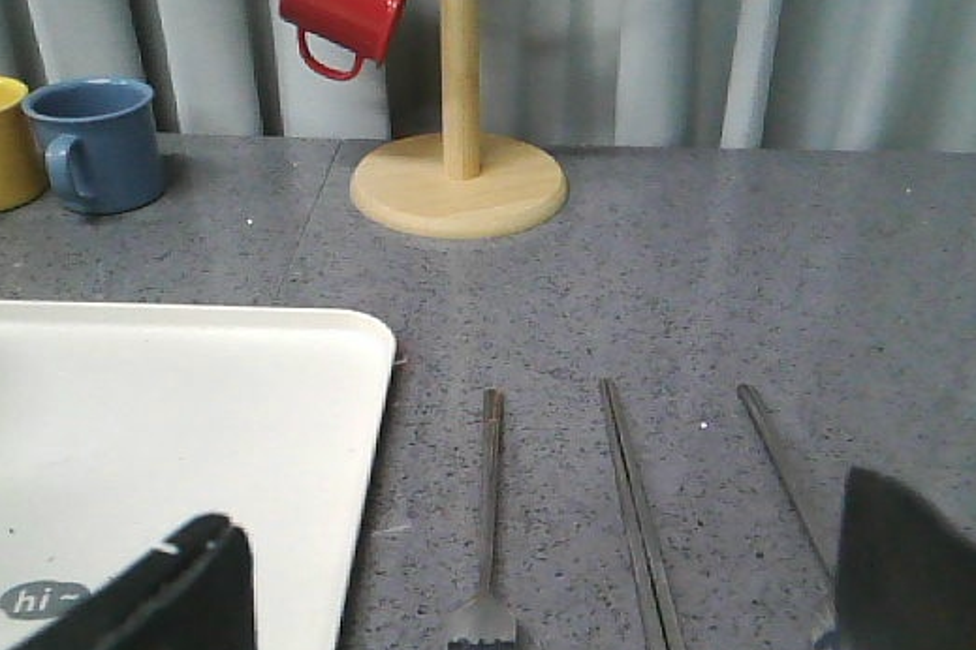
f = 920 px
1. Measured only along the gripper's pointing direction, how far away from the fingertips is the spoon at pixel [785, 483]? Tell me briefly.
Still 26.2 centimetres.
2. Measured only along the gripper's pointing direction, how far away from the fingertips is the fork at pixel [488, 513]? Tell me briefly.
Still 23.6 centimetres.
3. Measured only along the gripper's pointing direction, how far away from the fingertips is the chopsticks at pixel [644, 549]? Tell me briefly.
Still 22.0 centimetres.
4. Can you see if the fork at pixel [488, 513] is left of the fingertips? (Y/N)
Y.
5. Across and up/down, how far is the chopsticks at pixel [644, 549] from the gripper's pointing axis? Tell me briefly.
Go 4.0 centimetres to the right and 14.7 centimetres down.
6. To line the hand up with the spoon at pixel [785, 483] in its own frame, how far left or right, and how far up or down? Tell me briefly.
Shift 10.6 centimetres to the right and 14.1 centimetres down.
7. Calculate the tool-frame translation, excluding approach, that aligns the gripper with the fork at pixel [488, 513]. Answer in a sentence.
The gripper should go 2.4 centimetres to the left and 14.0 centimetres down.
